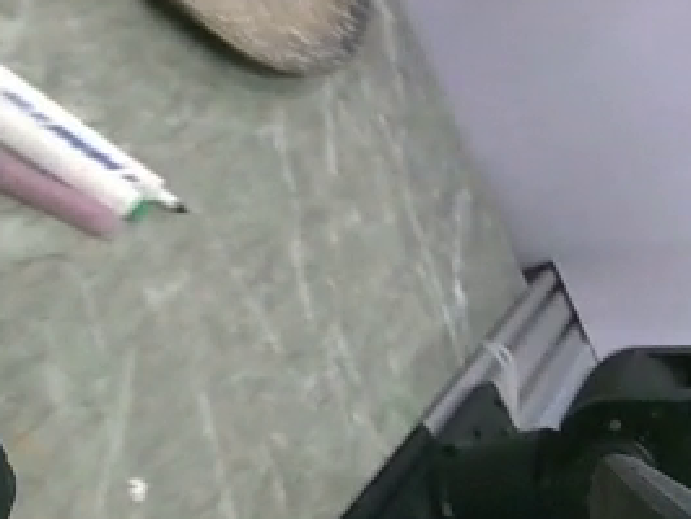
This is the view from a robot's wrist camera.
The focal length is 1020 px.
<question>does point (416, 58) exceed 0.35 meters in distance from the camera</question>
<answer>yes</answer>
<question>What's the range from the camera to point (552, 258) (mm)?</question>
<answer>782 millimeters</answer>
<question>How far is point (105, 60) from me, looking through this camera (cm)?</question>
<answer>43.3 centimeters</answer>
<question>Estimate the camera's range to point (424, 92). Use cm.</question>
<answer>69.8 centimeters</answer>
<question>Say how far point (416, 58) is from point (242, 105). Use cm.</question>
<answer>22.9 centimeters</answer>
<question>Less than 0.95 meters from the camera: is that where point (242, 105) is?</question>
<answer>yes</answer>
